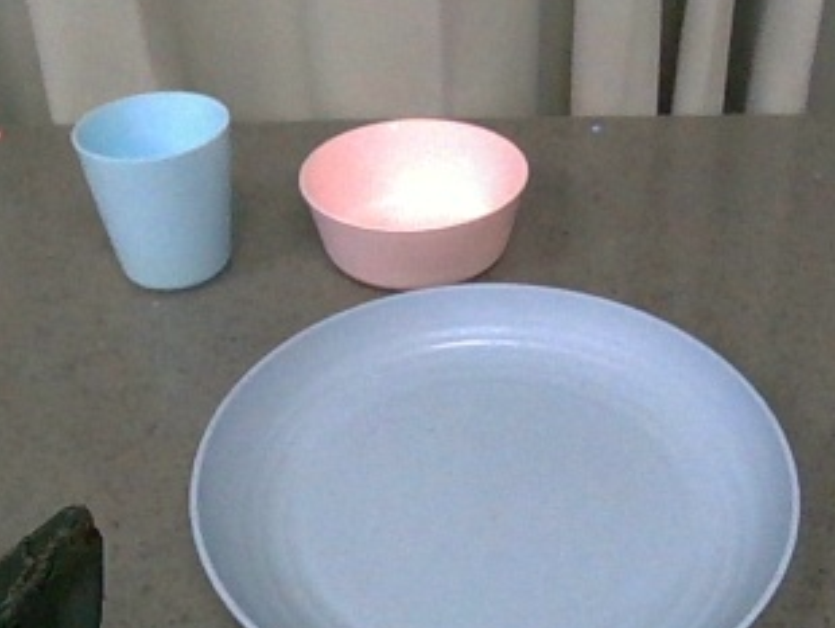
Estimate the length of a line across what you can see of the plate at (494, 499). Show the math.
Real size ≈ 22.0 cm
Edges: (189, 506), (801, 506)
Size in pixels = 801 - 189 = 612 px
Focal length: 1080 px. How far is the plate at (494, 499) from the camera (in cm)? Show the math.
Distance from the camera = focal length * real size / size in pixels = 1080 * 22.0 / 612 = 38.8 cm
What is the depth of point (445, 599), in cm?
38.0
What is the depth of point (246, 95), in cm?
75.3
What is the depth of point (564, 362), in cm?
48.1
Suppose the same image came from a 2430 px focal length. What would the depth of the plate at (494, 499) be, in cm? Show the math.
Distance from the camera = focal length * real size / size in pixels = 2430 * 22.0 / 612 = 87.4 cm
